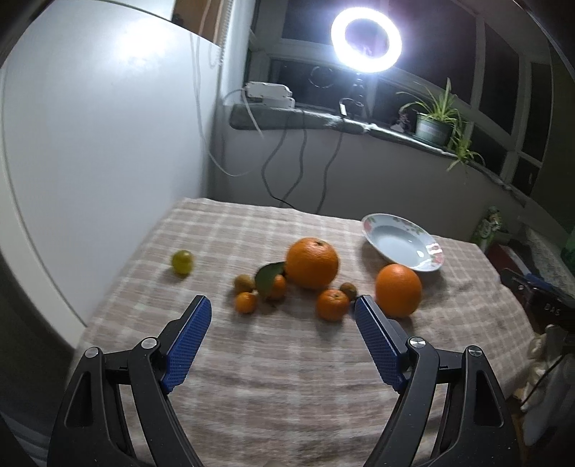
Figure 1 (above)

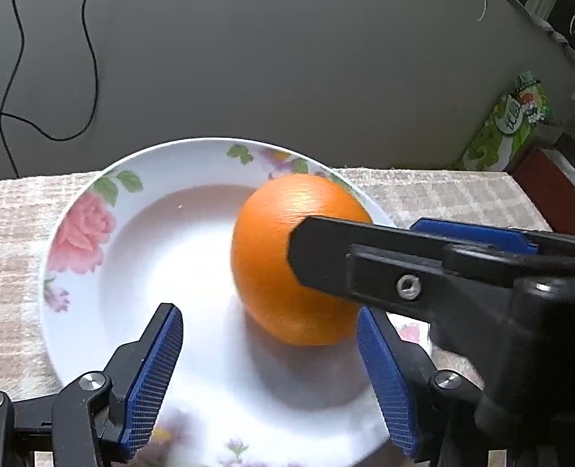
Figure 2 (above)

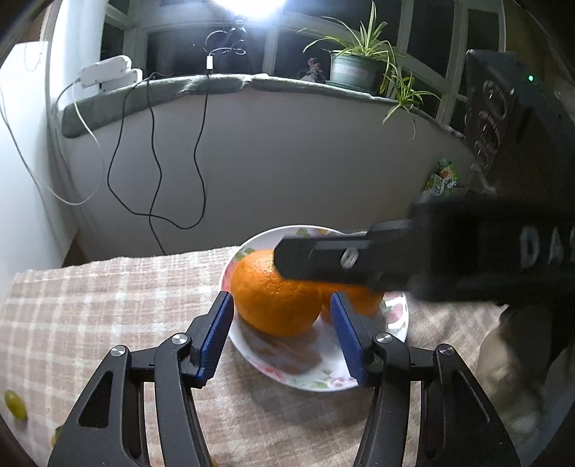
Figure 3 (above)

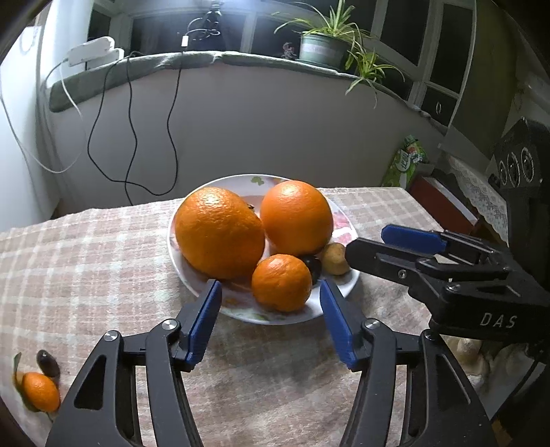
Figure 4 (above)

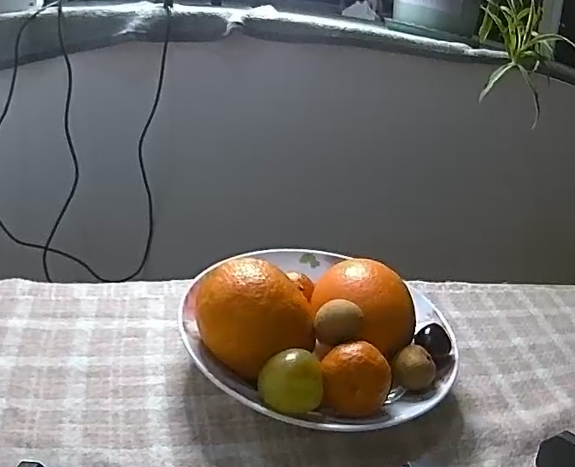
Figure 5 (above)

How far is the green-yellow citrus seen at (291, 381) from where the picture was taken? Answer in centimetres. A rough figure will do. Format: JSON {"result_cm": 25}
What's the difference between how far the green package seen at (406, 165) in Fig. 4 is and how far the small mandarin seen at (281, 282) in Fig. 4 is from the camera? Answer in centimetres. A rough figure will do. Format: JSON {"result_cm": 57}
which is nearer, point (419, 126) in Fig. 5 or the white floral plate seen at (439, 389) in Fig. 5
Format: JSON {"result": "white floral plate seen at (439, 389) in Fig. 5"}
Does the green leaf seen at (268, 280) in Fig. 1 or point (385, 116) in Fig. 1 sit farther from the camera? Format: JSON {"result": "point (385, 116) in Fig. 1"}
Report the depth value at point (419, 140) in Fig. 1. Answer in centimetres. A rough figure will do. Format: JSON {"result_cm": 66}
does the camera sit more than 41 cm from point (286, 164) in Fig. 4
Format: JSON {"result": true}
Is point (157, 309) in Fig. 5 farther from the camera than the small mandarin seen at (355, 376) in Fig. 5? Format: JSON {"result": true}
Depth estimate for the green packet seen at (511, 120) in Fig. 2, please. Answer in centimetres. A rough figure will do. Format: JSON {"result_cm": 68}
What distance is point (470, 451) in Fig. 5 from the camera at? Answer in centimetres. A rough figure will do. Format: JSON {"result_cm": 28}
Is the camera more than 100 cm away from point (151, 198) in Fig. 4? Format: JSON {"result": false}
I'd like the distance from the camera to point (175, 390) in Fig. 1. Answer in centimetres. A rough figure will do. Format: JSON {"result_cm": 16}
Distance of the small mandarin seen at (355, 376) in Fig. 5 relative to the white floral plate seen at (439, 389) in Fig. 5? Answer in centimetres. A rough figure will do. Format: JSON {"result_cm": 6}
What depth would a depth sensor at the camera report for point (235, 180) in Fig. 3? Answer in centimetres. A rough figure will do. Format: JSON {"result_cm": 50}
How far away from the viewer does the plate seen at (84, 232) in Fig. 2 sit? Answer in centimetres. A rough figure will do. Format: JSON {"result_cm": 15}
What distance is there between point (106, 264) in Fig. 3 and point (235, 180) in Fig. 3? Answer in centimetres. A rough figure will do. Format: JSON {"result_cm": 36}
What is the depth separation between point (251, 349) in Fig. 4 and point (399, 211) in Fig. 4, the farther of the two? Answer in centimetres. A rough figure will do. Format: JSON {"result_cm": 18}
